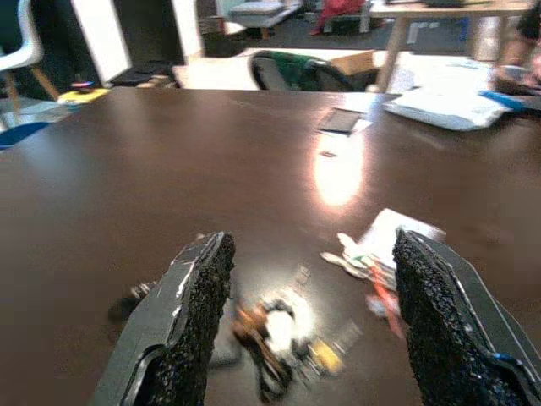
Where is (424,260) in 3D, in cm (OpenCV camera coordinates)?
(3.9, 1.5, 9.0)

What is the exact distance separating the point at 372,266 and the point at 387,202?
0.384ft

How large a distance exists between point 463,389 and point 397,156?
50.4 cm

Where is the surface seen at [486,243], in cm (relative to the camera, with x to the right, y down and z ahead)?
(22.6, 4.3, 36.9)

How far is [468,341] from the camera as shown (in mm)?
70

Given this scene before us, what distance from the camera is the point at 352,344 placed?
28.5 centimetres

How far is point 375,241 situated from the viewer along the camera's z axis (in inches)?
15.00

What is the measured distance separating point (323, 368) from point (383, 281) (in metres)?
0.107

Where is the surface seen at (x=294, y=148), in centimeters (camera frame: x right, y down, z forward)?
(3.3, -8.8, 56.9)

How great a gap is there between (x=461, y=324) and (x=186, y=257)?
0.066 m

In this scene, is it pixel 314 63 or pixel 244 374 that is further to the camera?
pixel 314 63

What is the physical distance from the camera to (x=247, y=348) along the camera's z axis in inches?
11.44

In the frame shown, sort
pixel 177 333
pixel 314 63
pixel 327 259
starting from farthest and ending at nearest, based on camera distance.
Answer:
pixel 314 63 > pixel 327 259 > pixel 177 333

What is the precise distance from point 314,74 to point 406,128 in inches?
14.39

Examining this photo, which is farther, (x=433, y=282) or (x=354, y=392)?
(x=354, y=392)

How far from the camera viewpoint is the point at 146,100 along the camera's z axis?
84.0 cm

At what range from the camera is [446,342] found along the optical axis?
75mm

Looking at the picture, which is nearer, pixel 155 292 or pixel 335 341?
pixel 155 292

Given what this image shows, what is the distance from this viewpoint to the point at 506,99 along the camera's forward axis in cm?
62.5

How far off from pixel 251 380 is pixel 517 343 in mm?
242

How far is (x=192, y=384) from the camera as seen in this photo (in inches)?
2.80

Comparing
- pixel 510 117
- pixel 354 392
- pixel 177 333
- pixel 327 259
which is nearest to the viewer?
pixel 177 333

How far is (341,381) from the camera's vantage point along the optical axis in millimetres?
262
